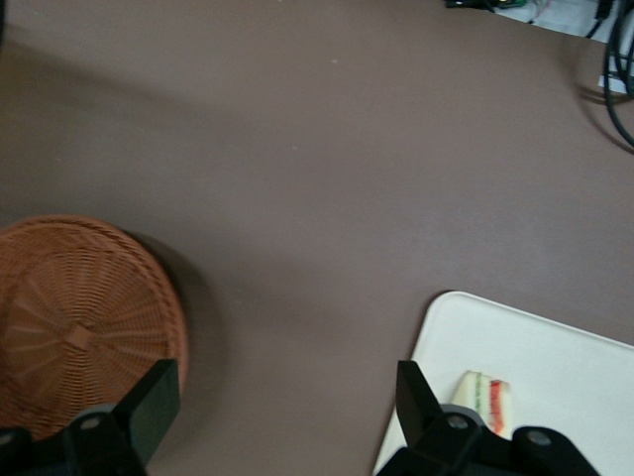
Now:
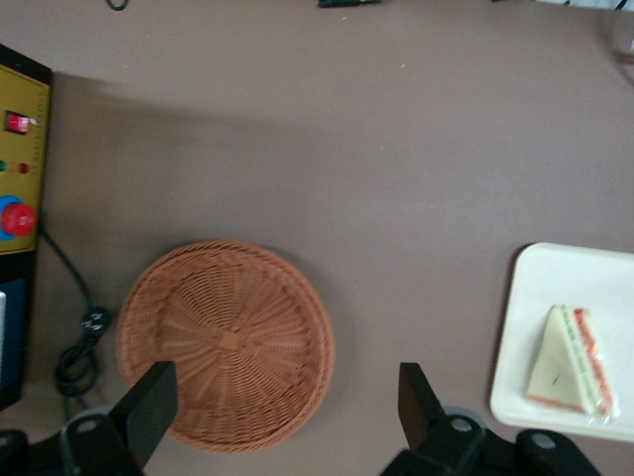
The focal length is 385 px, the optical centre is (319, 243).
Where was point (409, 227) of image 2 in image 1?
[311, 245]
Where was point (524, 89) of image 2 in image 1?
[468, 109]
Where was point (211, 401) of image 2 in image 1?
[47, 405]
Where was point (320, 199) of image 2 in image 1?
[216, 194]
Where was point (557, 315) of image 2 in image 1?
[469, 383]
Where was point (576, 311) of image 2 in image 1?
[492, 383]
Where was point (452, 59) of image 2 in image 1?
[390, 63]
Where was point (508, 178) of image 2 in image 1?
[436, 208]
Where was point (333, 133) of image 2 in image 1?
[244, 122]
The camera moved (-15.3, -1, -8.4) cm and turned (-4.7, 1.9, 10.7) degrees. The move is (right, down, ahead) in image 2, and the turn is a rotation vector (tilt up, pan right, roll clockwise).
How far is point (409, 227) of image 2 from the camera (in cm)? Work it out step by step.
Match in image 1: (311, 245)
Lens distortion: small
Corrected for the turn = (311, 245) rotated by (4.7, -1.9, -10.7) degrees = (296, 216)
Parallax in x = 296 - 409 = -113 px
Pixels from centre = 296 - 319 = -23 px
Depth = (focal length × move right - pixels from centre × move ahead) / parallax = (385 × (-15.3) - (-23) × (-8.4)) / (-113) = (-5890.5 - 193.2) / (-113) = -6083.7 / (-113) = 53.8 cm
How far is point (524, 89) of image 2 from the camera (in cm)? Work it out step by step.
Match in image 1: (468, 109)
Lens distortion: small
Corrected for the turn = (468, 109) rotated by (4.7, -1.9, -10.7) degrees = (428, 49)
Parallax in x = 428 - 524 = -96 px
Pixels from centre = 428 - 319 = 109 px
Depth = (focal length × move right - pixels from centre × move ahead) / parallax = (385 × (-15.3) - 109 × (-8.4)) / (-96) = (-5890.5 - (-915.6)) / (-96) = -4974.9 / (-96) = 51.8 cm
